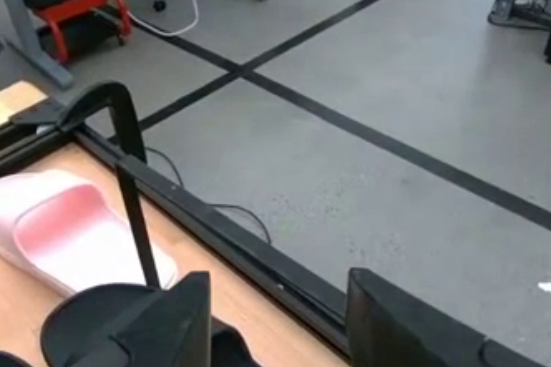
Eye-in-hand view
> Do I correct left or right to get aligned with the pink slide seen at 47,223?
left
> Along the gripper's pointing direction, would the pink slide seen at 47,223 lie beyond a 7 inches advance? Answer yes or no.
yes
